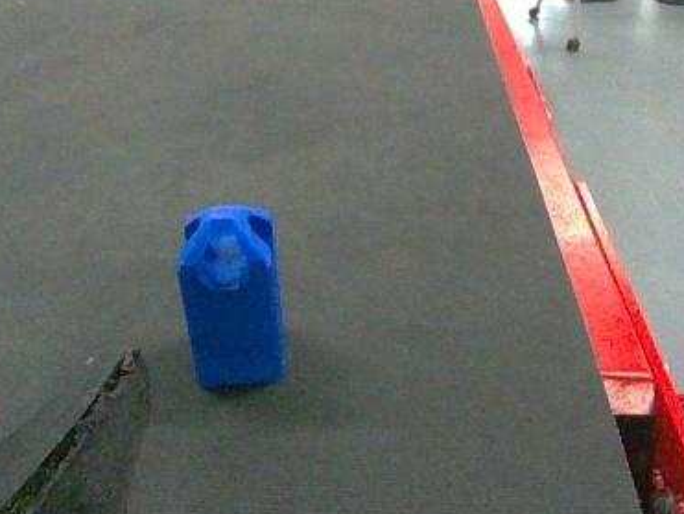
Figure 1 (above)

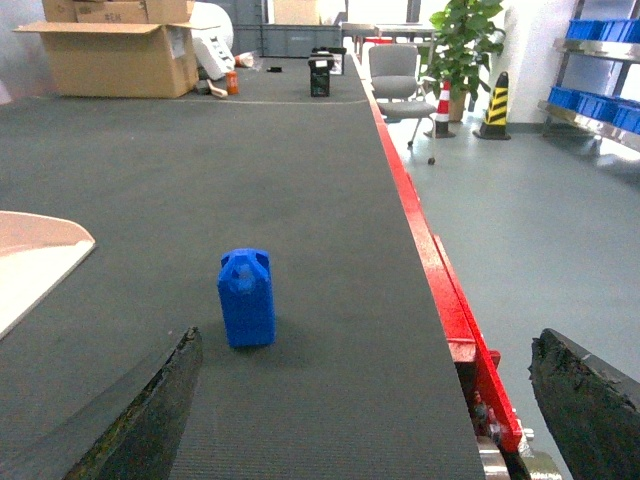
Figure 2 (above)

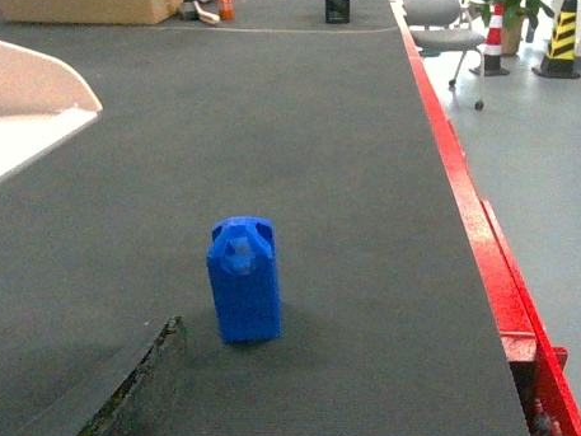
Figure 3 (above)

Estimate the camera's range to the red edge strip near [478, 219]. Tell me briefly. Approximately 55.3 cm.
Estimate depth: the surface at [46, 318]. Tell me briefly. Approximately 44.2 cm.
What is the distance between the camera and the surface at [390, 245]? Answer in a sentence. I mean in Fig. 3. I'd say 50.9 cm.
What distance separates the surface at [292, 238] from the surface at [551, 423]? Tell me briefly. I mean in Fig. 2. 51.9 cm or so.
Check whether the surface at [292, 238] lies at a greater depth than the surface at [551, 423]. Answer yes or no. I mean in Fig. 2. yes
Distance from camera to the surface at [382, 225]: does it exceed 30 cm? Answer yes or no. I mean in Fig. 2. yes
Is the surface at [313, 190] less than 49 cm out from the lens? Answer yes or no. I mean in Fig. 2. no
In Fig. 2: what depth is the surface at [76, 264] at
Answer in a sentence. It's 52.0 cm away.
